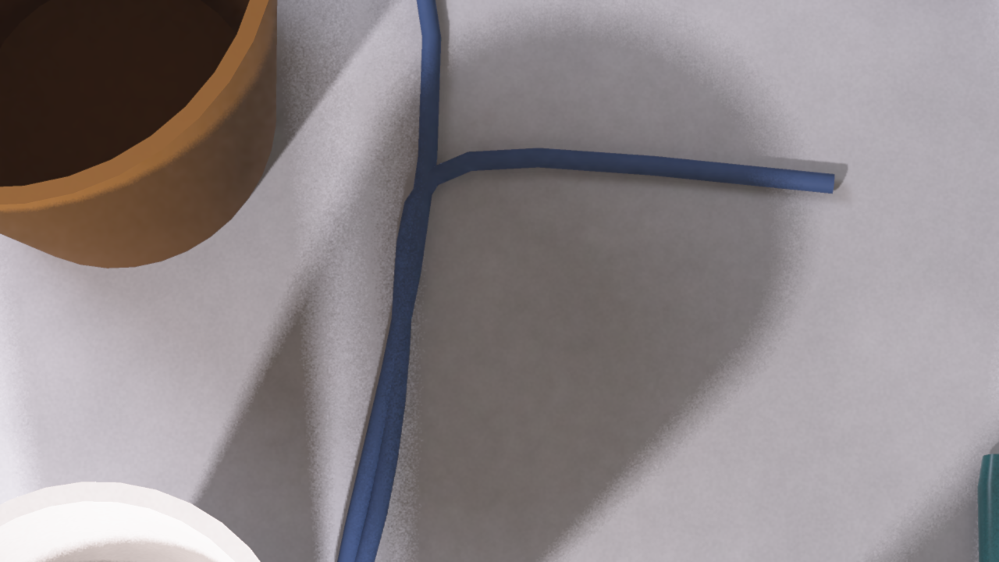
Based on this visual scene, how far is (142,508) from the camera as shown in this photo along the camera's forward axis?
1.187 ft

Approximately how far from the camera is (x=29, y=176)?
1.585 ft

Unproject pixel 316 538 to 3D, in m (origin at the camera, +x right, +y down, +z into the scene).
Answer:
(-0.036, 0.050, 0.467)

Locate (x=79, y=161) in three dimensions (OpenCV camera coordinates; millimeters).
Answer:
(-85, -24, 483)

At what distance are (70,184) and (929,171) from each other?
181 millimetres

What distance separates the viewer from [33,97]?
19.18 inches

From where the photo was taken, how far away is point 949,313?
18.56 inches

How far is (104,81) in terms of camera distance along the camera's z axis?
0.487 m

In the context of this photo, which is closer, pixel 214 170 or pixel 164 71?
pixel 214 170

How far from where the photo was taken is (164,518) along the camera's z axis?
0.364m

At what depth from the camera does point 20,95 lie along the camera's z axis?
1.599 feet

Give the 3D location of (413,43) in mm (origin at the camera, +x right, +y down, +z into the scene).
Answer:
(-18, -49, 490)

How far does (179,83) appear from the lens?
486 mm

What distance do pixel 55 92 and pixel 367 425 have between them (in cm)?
9.5

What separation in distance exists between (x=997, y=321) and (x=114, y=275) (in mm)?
176

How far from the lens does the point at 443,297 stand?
477 millimetres

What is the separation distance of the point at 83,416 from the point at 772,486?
13.7 centimetres

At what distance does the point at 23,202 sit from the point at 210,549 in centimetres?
6.5

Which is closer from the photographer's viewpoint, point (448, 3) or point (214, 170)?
point (214, 170)

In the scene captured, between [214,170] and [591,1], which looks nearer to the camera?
[214,170]

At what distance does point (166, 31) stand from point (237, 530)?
0.340 ft
